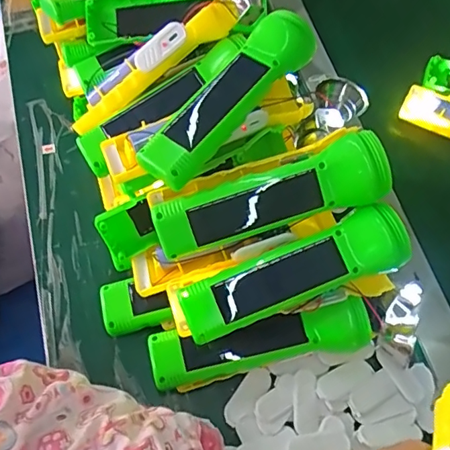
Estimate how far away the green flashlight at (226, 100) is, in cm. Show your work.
Edge pixels: (304, 20), (152, 175)
Real size ≈ 16.0 cm
Apparent size = √((304 − 152)² + (175 − 20)²) = 217 px
Focal length ≈ 510 px
Depth = focal length × real size ÷ apparent size = 510 × 16.0 ÷ 217 = 37.6 cm
